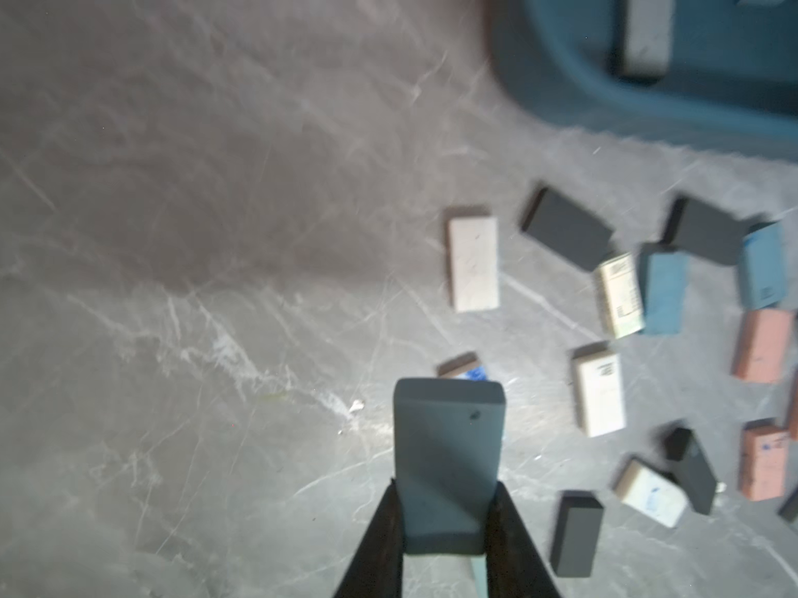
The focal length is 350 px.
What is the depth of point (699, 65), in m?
0.187
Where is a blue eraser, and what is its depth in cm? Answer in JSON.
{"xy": [763, 282], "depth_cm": 20.7}
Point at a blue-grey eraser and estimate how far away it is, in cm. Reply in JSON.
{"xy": [663, 265], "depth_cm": 19.4}
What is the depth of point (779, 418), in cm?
23.8
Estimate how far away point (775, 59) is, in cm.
19.3
